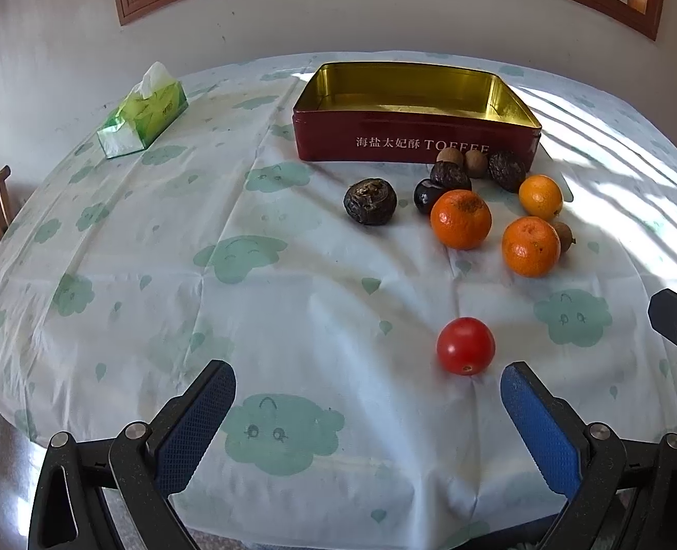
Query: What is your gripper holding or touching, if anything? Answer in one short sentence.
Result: My gripper is open and isn't holding anything.
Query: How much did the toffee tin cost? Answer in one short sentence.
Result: I can't tell the tin's price from the photo.
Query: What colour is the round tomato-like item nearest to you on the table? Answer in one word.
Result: Red
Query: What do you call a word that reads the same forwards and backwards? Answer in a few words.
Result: A palindrome
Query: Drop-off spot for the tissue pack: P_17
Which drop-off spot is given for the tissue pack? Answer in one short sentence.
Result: The tissue pack should go to P_17.
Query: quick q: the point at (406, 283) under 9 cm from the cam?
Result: nope
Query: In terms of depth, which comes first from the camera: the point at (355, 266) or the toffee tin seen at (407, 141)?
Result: point at (355, 266)
